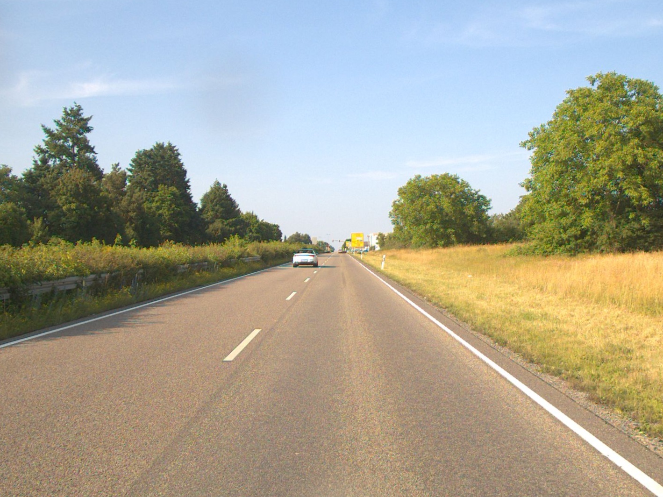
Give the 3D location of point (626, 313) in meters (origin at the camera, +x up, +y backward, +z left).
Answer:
(-1.45, -17.46, -6.92)

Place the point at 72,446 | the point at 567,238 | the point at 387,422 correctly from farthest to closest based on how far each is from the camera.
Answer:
the point at 567,238 > the point at 387,422 > the point at 72,446

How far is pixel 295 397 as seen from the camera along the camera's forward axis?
777 centimetres

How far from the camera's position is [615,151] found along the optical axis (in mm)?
45666

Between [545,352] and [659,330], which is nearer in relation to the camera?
[545,352]

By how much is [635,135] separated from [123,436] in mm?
50055

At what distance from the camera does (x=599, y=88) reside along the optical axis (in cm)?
4716

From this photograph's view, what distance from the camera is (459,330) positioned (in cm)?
1417

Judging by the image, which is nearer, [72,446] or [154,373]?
[72,446]

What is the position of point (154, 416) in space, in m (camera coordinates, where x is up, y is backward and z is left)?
(-1.44, -6.85, 1.59)

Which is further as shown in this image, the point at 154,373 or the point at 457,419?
the point at 154,373

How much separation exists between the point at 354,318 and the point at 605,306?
6884 mm

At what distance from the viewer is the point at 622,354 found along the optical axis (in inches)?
429

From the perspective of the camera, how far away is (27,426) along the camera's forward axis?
6602 millimetres

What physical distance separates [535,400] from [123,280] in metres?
16.2

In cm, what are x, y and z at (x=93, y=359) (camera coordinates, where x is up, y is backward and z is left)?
(-145, -1042, 324)

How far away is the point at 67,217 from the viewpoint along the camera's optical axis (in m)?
72.6

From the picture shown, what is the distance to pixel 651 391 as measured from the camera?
8338mm

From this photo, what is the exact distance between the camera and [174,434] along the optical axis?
244 inches

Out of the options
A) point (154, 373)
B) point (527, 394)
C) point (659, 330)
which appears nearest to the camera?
point (527, 394)

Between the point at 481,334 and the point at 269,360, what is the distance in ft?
17.4

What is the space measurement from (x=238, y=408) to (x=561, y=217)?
149 feet

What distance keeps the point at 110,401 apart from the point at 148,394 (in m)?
0.43
